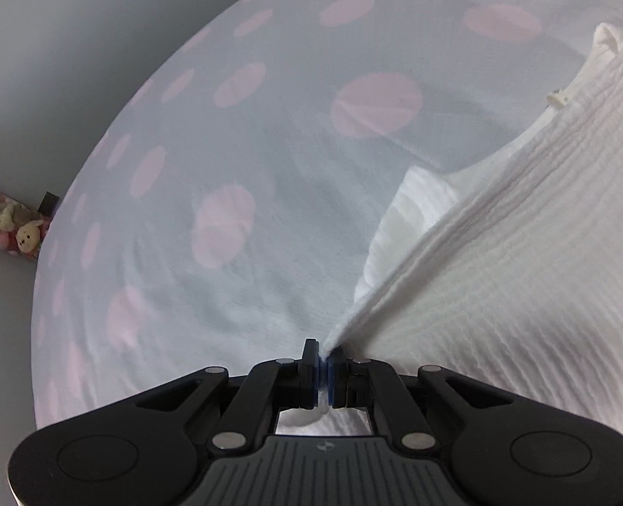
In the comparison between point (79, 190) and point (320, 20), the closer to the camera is point (320, 20).
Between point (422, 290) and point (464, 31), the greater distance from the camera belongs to point (464, 31).
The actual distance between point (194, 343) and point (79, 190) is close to 524 mm.
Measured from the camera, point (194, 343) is 208 mm away.
